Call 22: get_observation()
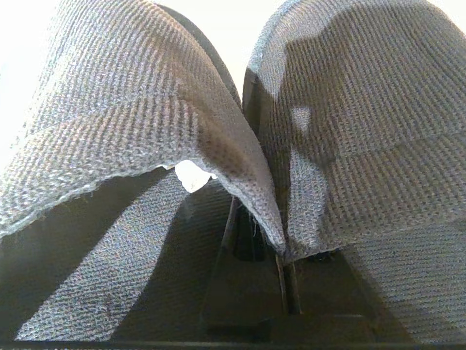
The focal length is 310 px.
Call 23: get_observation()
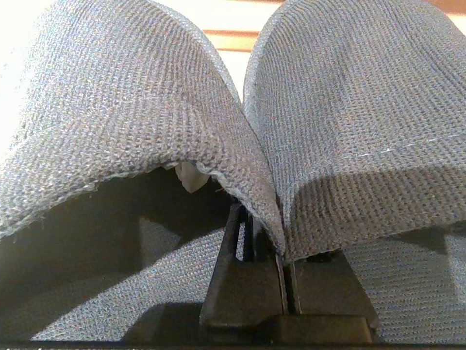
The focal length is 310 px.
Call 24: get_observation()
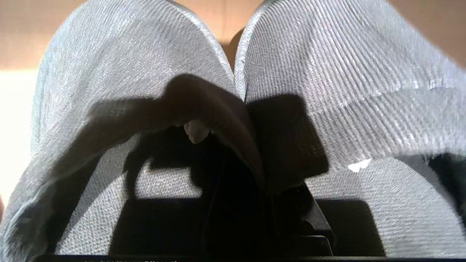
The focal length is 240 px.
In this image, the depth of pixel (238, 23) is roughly 36 cm.
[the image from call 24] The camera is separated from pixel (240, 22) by 36 cm.
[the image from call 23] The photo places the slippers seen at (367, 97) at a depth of 11 cm.
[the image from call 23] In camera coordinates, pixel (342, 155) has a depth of 10 cm.
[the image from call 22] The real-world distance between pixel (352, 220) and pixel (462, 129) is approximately 4 cm.
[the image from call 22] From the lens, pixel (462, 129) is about 9 cm away.
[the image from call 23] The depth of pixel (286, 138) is 11 cm.
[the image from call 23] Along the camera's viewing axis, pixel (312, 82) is 12 cm out.
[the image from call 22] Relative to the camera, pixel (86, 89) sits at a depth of 9 cm.
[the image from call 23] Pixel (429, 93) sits 10 cm from the camera.
